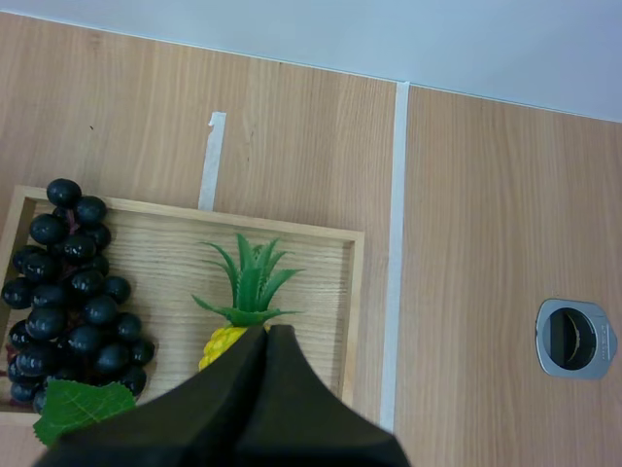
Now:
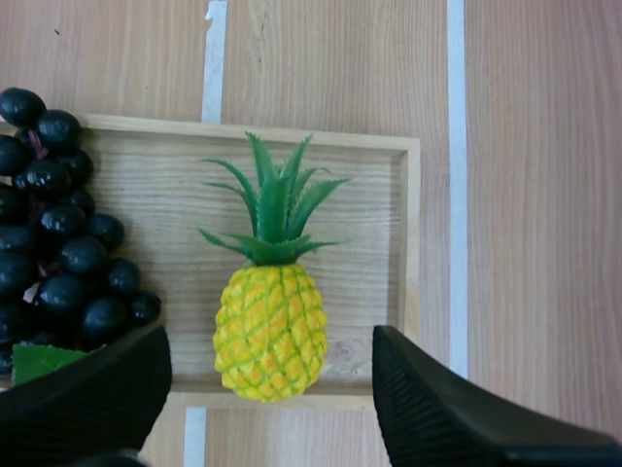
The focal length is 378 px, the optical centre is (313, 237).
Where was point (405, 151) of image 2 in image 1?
[353, 241]
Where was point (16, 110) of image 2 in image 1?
[60, 195]
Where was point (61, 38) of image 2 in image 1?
[94, 132]
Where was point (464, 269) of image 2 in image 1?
[395, 333]
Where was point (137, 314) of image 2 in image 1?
[136, 357]
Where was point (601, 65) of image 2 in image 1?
[505, 181]
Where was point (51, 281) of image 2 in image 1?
[76, 330]
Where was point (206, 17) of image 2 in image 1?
[209, 124]
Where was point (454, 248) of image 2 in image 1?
[388, 315]
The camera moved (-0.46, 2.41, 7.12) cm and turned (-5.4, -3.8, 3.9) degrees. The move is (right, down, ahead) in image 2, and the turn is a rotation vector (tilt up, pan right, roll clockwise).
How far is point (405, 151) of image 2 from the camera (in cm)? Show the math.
Match in image 1: (353, 241)
Lens distortion: small
With the camera's turn undone = (353, 241) rotated by (5.4, 3.8, -3.9) degrees = (378, 202)
Parallax in y = 202 - 151 = 51 px
Pixels from centre = 202 - 237 = -35 px
Depth = (focal length × move down - pixels from centre × move ahead) / parallax = (378 × 2.41 - (-35) × 7.12) / 51 = (910.98 - (-249.2)) / 51 = 1160.18 / 51 = 22.7 cm
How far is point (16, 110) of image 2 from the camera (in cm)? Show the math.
Match in image 1: (60, 195)
Lens distortion: small
With the camera's turn undone = (60, 195) rotated by (5.4, 3.8, -3.9) degrees = (89, 177)
Parallax in x = 89 - 16 = 73 px
Pixels from centre = 89 - 313 = -224 px
Depth = (focal length × move right - pixels from centre × move ahead) / parallax = (378 × (-0.46) - (-224) × 7.12) / 73 = (-173.88 - (-1594.88)) / 73 = 1421 / 73 = 19.5 cm
